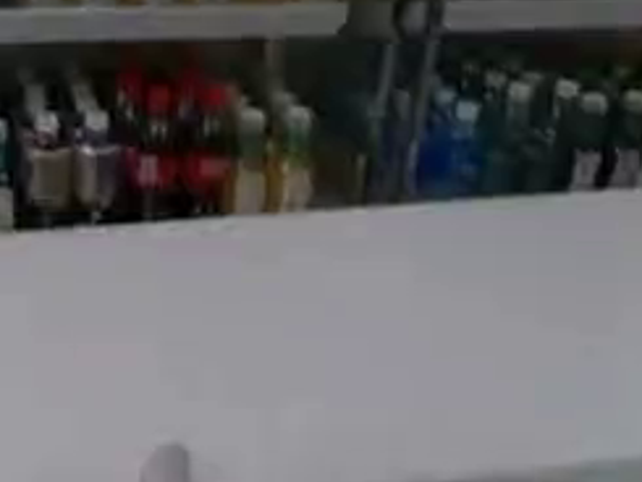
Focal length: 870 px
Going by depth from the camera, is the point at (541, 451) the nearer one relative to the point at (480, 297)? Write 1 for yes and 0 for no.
1

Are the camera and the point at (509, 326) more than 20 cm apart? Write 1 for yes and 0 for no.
1

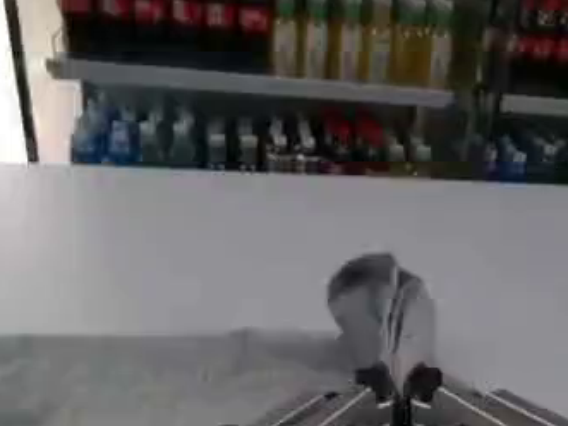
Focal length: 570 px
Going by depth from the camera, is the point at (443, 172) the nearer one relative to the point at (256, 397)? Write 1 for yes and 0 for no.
0

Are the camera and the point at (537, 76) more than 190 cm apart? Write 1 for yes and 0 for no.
0

